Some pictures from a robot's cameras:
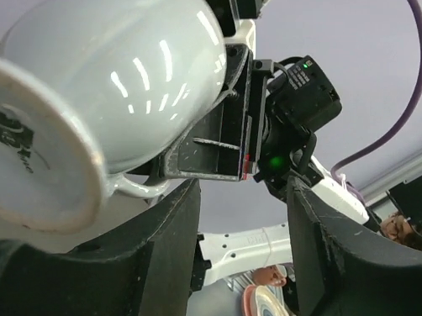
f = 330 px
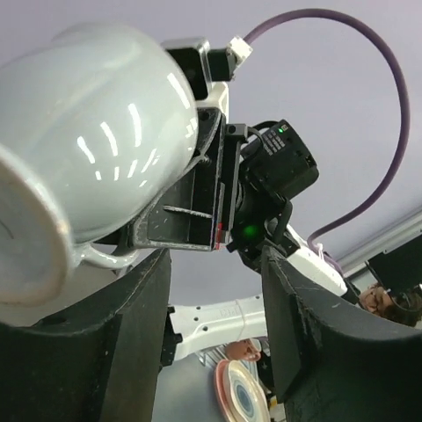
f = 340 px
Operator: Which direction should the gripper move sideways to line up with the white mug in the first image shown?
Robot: left
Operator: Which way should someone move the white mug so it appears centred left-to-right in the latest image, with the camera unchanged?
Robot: right
